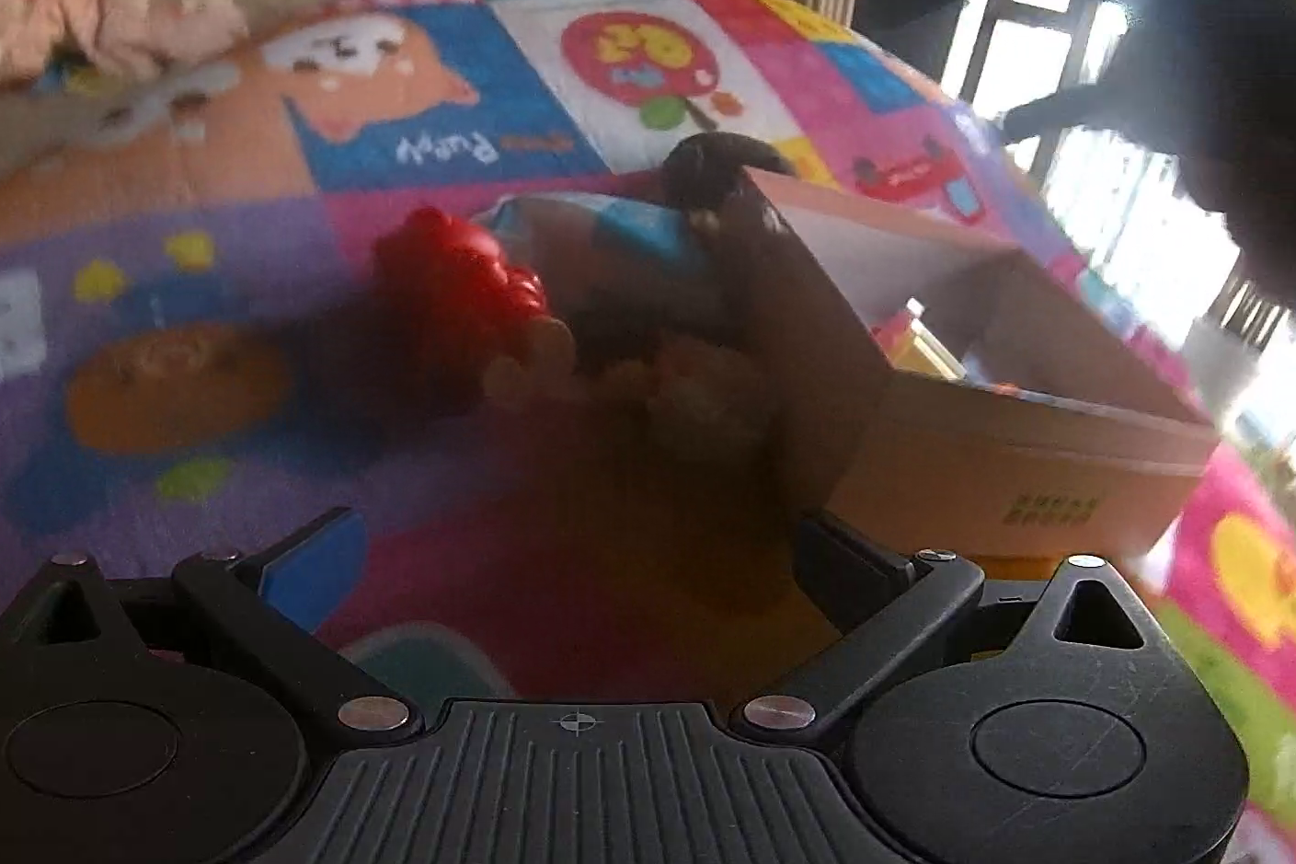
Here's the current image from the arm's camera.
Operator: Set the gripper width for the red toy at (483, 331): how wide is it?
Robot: Approximately 5.0 centimeters.
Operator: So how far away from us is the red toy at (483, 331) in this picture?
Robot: Approximately 22.4 centimeters.
